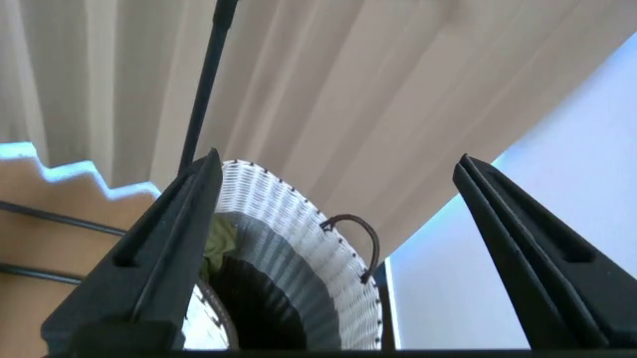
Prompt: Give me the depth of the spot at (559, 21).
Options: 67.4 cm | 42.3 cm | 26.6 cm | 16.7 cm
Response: 67.4 cm

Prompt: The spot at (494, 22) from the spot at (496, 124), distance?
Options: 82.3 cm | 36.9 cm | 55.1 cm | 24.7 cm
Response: 24.7 cm

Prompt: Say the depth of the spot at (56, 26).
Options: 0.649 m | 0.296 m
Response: 0.649 m

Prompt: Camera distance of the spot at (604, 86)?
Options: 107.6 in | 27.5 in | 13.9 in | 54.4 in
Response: 27.5 in

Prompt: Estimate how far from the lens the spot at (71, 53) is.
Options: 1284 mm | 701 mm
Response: 701 mm

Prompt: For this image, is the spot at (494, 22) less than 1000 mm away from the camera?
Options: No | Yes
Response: Yes

